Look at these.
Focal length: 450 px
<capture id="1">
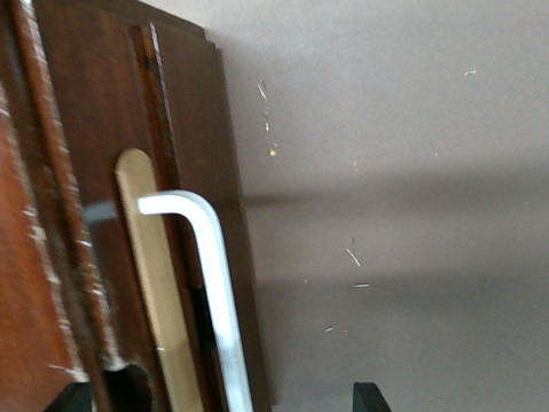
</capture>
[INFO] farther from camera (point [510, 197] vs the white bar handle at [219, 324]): point [510, 197]
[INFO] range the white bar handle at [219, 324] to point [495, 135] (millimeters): 225
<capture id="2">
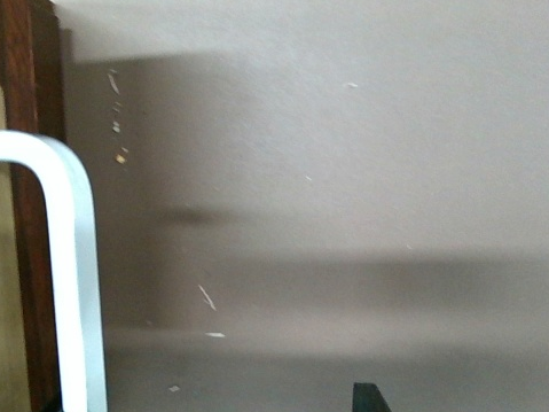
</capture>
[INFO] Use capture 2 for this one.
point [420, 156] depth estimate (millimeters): 249
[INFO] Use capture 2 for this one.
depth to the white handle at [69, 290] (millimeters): 114
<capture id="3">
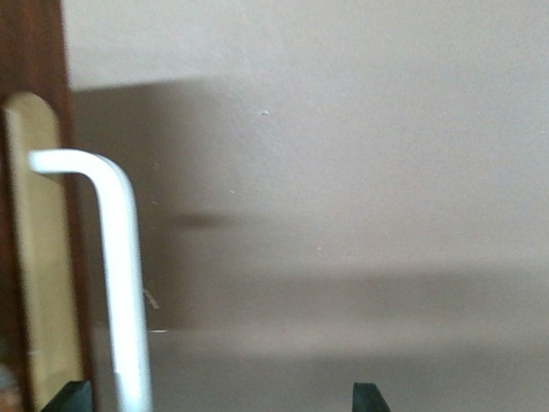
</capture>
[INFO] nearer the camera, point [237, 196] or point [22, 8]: point [22, 8]
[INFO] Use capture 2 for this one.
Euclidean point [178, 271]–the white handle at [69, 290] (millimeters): 158
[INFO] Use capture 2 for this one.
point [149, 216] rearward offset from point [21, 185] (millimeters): 124
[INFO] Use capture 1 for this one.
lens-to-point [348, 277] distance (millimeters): 347
